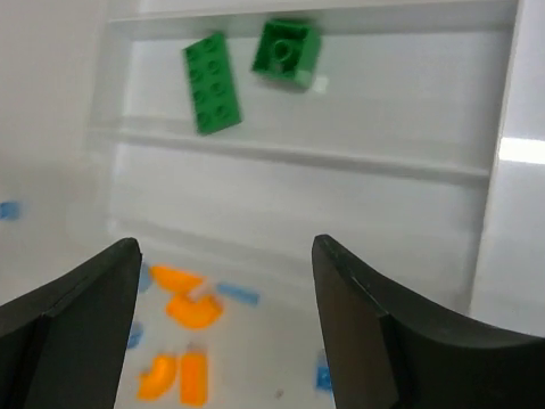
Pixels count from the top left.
* **the green brick seen at column 217, row 111 tip-to-tip length:** 0.064 m
* **the green brick seen at column 217, row 111 distance from viewpoint:** 0.292 m
